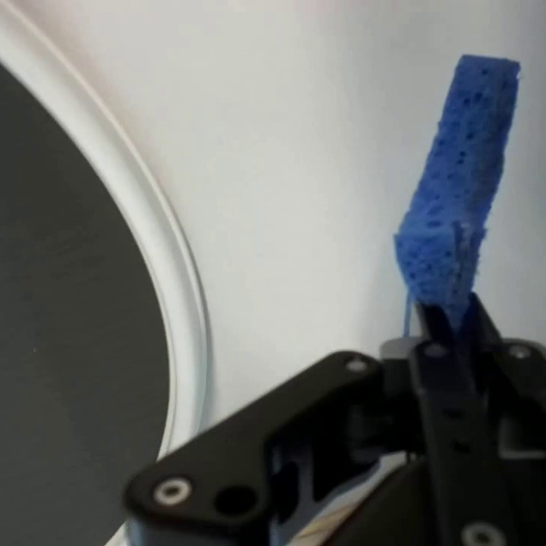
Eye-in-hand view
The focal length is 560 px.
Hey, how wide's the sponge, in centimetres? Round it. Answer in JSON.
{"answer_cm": 2}

